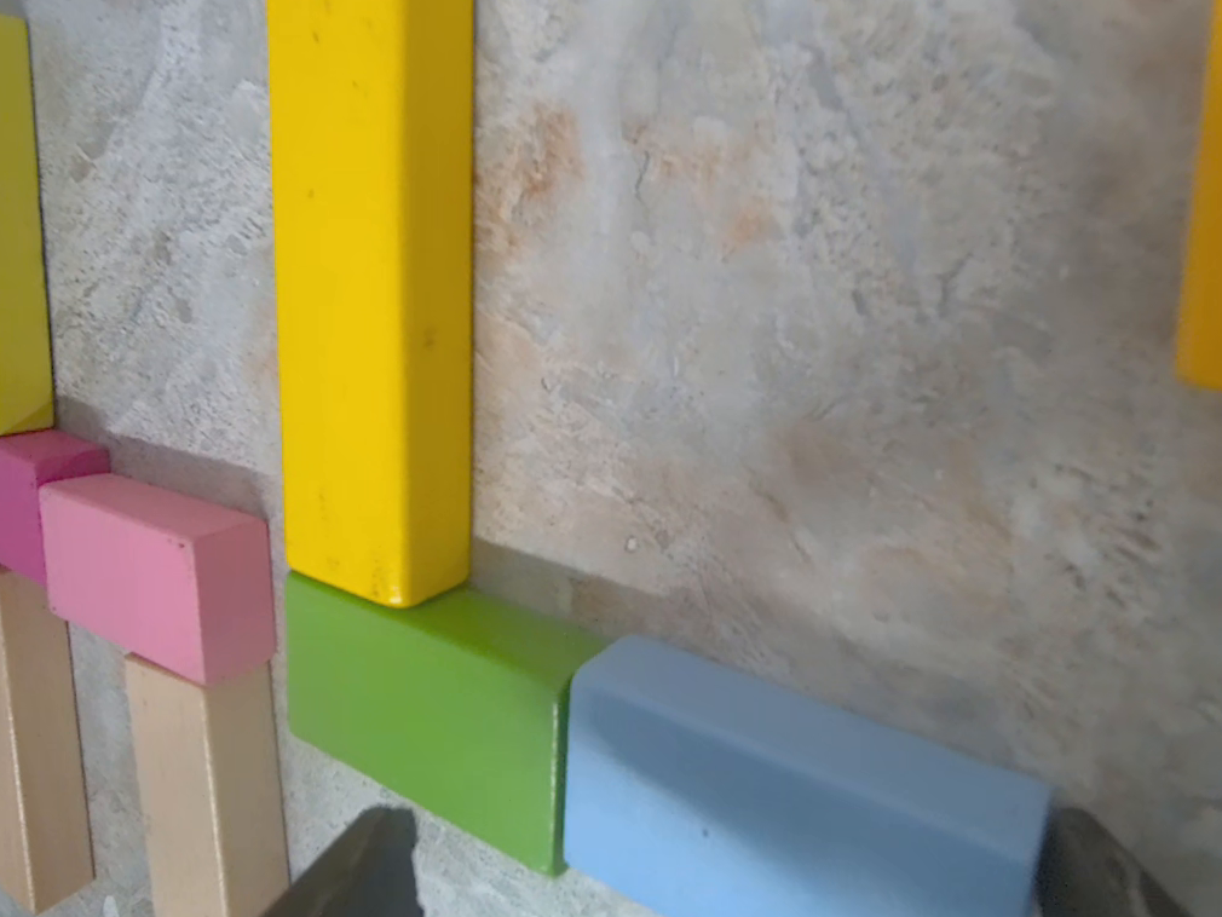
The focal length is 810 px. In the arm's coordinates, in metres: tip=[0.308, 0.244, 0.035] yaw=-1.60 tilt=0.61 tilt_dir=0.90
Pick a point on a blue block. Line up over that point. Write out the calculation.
Blue block: pixel (813, 836)
Going straight down, the gripper lands at: (750, 811)
Gap right in the image ≈ 0.008 m
Gap up in the image ≈ 0.000 m
Image right, in the arm's axes = (cos(yaw), sin(yaw)) = (cos(-1.60), sin(-1.60)) = (-0.029, -1.000)
Image up, in the arm's axes = (-sin(yaw), cos(yaw)) = (1.000, -0.029)
Move = gap right * image right + gap up * image up = 0.008 * (-0.029, -1.000) + 0.000 * (1.000, -0.029) = (0.000, -0.008) m
Target = tip + move = (0.308, 0.244) + (0.000, -0.008) = (0.308, 0.236) m
Distance to move = sqrt(0.000^2 + (-0.008)^2) = 0.008 m
Lined up already (within 0.02 m)? 0.008 < 0.02, so yes
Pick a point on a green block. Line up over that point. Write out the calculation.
Green block: pixel (427, 690)
Going straight down, the gripper lands at: (750, 811)
Gap right in the image ≈ -0.056 m
Gap up in the image ≈ 0.001 m
Image right, in the arm's axes = (cos(yaw), sin(yaw)) = (cos(-1.60), sin(-1.60)) = (-0.029, -1.000)
Image up, in the arm's axes = (-sin(yaw), cos(yaw)) = (1.000, -0.029)
Move = gap right * image right + gap up * image up = -0.056 * (-0.029, -1.000) + 0.001 * (1.000, -0.029) = (0.003, 0.056) m
Target = tip + move = (0.308, 0.244) + (0.003, 0.056) = (0.311, 0.300) m
Distance to move = sqrt(0.003^2 + 0.056^2) = 0.056 m
Lined up already (within 0.02 m)? 0.056 >= 0.02, so no
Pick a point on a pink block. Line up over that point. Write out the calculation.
Pink block: pixel (161, 564)
Going straight down, the gripper lands at: (750, 811)
Gap right in the image ≈ -0.130 m
Gap up in the image ≈ 0.009 m
Image right, in the arm's axes = (cos(yaw), sin(yaw)) = (cos(-1.60), sin(-1.60)) = (-0.029, -1.000)
Image up, in the arm's axes = (-sin(yaw), cos(yaw)) = (1.000, -0.029)
Move = gap right * image right + gap up * image up = -0.130 * (-0.029, -1.000) + 0.009 * (1.000, -0.029) = (0.013, 0.130) m
Target = tip + move = (0.308, 0.244) + (0.013, 0.130) = (0.321, 0.374) m
Distance to move = sqrt(0.013^2 + 0.130^2) = 0.131 m
Lined up already (within 0.02 m)? 0.131 >= 0.02, so no
